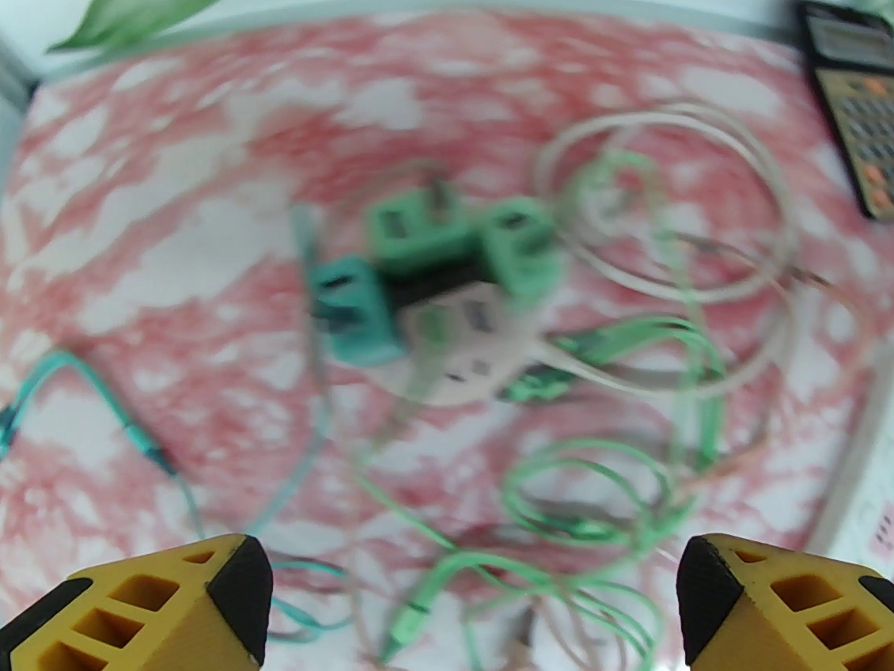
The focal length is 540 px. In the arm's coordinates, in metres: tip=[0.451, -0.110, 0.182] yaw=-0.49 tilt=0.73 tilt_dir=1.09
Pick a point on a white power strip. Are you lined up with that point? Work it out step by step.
White power strip: pixel (874, 508)
Going straight down, the gripper lands at: (446, 484)
Gap right in the picture ≈ 0.257 m
Gap up in the picture ≈ -0.042 m
Picture right, in the arm's axes = (cos(yaw), sin(yaw)) = (cos(-0.49), sin(-0.49)) = (0.882, -0.471)
Picture up, in the arm's axes = (-sin(yaw), cos(yaw)) = (0.471, 0.882)
Move = gap right · picture right + gap up · picture up = 0.257 · (0.882, -0.471) + (-0.042) · (0.471, 0.882) = (0.207, -0.158) m
Goal = tip + move = (0.451, -0.110) + (0.207, -0.158) = (0.658, -0.268) m
Length of the move = √(0.207² + (-0.158)²) = 0.260 m
Lined up (within 0.02 m)? 0.260 ≥ 0.02, so no
